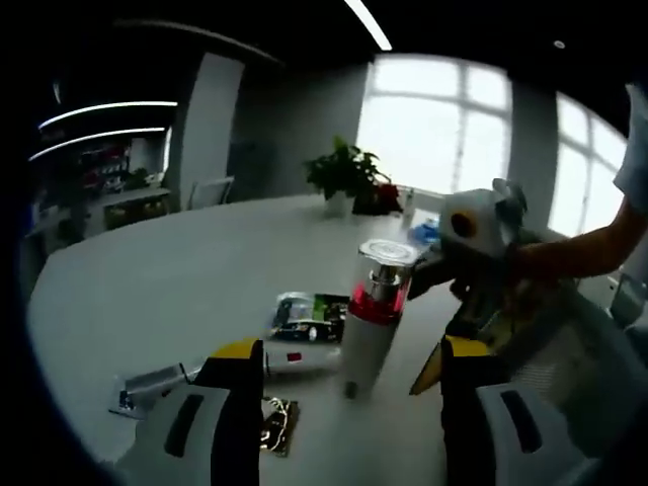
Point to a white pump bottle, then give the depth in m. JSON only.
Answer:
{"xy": [373, 322], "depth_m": 0.136}

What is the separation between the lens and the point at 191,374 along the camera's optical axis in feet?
0.47

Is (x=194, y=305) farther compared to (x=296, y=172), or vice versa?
(x=296, y=172)

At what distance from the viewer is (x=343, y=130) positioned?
2.16 meters

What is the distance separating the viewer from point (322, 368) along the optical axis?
0.20 m

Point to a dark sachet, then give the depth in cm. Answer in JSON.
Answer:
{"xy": [274, 425], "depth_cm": 13.8}

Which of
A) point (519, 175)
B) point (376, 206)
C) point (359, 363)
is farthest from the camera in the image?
point (519, 175)

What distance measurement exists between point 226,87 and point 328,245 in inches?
104.19

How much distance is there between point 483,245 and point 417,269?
0.07 metres

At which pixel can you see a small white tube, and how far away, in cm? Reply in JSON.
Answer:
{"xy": [295, 356], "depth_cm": 19.8}

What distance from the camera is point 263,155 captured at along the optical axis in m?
2.55

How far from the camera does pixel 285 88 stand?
222.2 centimetres

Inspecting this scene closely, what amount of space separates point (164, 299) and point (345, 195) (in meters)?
0.80

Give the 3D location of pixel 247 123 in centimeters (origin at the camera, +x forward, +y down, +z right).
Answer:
(250.5, -185.7, -144.3)

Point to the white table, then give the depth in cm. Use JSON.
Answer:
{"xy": [182, 273], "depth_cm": 34.2}

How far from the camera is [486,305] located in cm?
14.7

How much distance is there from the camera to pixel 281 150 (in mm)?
2459

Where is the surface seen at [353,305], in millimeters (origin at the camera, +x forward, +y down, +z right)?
(144, 38, 5)

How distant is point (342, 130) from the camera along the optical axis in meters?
2.17

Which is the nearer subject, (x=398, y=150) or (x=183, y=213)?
(x=183, y=213)

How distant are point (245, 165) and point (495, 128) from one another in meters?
3.21

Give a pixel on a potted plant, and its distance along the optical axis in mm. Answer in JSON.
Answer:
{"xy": [344, 171], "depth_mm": 916}
